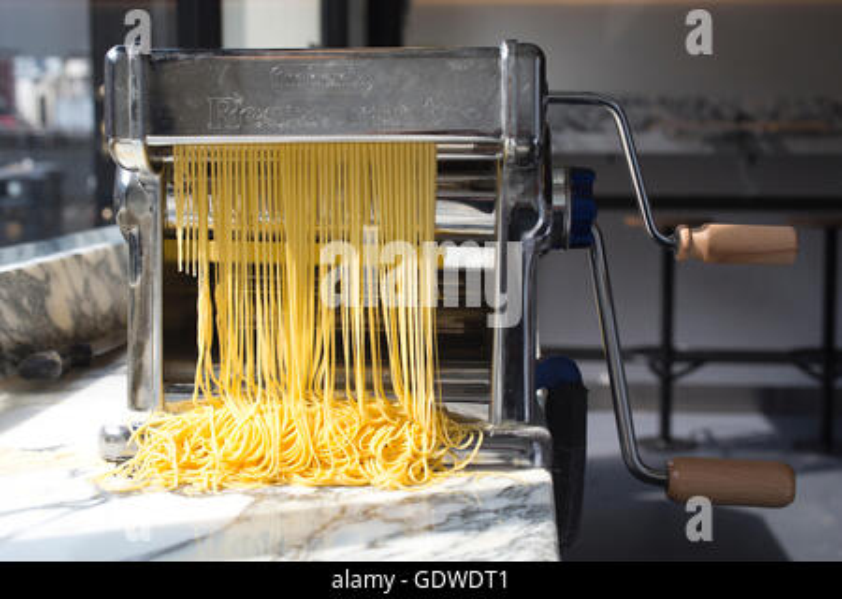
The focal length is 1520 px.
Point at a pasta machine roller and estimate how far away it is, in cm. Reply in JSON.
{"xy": [472, 216], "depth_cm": 108.8}
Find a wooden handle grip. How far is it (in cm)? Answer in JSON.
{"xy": [732, 482], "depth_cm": 106.2}
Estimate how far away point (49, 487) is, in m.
1.06
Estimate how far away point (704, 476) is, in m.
1.07
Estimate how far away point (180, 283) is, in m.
1.13
